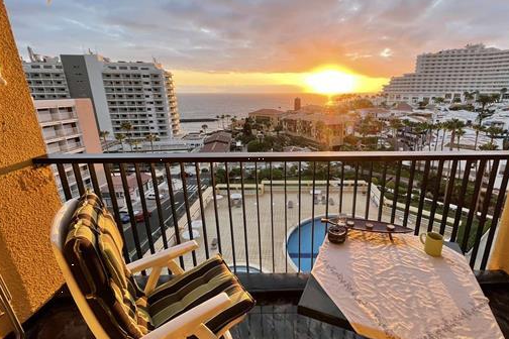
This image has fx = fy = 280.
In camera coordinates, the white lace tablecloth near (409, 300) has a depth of 1.00 meters.
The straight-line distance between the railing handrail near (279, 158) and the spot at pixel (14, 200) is 1.40 meters.
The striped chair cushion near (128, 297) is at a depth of 1.11 meters.
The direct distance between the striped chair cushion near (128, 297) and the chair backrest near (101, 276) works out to 0.28 meters.
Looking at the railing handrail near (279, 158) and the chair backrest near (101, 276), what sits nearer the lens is the chair backrest.
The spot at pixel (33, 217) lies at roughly 1.57 meters from the camera.
